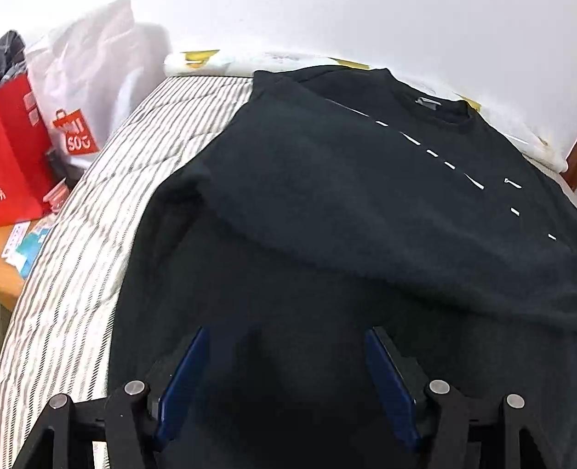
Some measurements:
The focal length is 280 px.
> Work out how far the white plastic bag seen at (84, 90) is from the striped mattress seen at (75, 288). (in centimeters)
35.0 centimeters.
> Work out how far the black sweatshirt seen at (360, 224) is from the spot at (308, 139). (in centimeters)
9.9 centimeters.
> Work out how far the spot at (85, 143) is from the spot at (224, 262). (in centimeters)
40.7 centimeters.
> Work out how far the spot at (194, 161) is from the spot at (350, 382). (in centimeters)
18.6 centimeters.
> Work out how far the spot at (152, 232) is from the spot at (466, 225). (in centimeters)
25.7 centimeters.
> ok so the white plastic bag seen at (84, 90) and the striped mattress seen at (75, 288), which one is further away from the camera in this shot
The white plastic bag.
